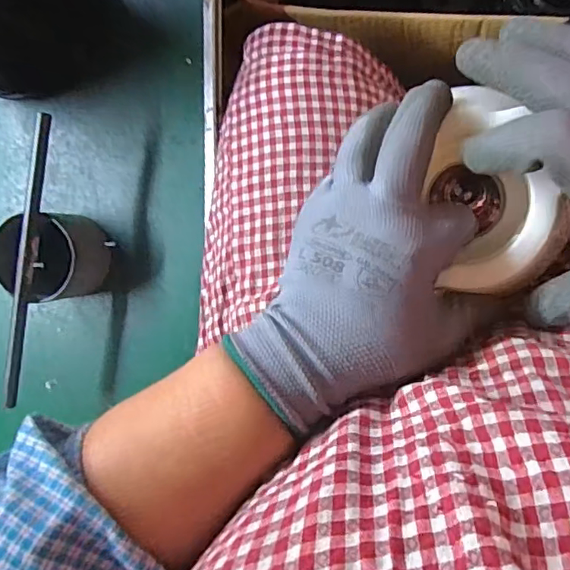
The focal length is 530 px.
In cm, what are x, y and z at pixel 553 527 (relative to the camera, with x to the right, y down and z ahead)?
(8.6, 7.8, 15.9)

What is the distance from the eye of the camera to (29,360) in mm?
518

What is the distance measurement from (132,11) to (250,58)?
135 millimetres

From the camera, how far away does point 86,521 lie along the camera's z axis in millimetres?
219

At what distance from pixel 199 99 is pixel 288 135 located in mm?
120

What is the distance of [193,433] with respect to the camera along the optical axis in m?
0.230

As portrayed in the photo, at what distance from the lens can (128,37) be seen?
0.495m

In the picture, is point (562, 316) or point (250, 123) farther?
point (250, 123)

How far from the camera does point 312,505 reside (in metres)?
0.192

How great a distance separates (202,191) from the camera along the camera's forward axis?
1.577 feet

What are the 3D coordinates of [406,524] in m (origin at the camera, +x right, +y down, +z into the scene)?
(0.042, 0.080, 0.174)

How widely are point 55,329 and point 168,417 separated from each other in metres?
0.322

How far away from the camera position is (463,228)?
0.249 metres

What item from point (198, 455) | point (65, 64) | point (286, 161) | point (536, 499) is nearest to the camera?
point (536, 499)

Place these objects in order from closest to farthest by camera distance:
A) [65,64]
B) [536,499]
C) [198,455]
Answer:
[536,499]
[198,455]
[65,64]

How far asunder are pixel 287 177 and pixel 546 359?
235 millimetres

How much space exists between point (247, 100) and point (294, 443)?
0.916ft

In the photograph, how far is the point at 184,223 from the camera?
48.7cm

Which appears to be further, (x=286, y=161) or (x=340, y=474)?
(x=286, y=161)

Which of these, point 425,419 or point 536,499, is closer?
point 536,499

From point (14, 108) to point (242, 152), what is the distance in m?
0.240

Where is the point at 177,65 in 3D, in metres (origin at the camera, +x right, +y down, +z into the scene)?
(-0.091, -0.195, 0.482)

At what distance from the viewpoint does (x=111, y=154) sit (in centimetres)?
49.8
